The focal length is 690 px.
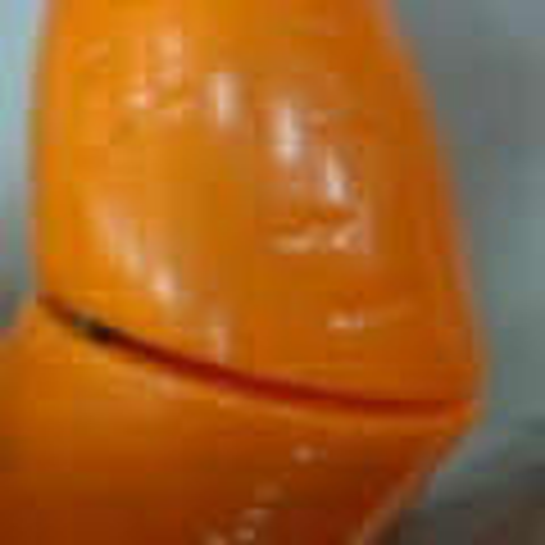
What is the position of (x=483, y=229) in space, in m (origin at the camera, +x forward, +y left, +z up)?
(0.079, -0.021, 0.007)

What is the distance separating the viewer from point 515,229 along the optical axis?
7.9 centimetres

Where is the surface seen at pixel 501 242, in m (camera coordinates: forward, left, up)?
(0.079, -0.024, 0.006)

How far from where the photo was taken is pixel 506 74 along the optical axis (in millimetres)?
76

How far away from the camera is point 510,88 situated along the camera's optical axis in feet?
0.25

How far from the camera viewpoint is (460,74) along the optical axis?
7.6cm

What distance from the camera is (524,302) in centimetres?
8.1

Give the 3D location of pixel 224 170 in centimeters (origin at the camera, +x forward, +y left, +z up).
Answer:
(5.6, 0.6, 1.0)

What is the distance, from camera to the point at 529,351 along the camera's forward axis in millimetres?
83

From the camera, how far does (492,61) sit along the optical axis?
76 millimetres

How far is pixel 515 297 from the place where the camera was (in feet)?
0.27

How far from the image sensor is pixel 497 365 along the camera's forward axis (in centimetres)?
8.3
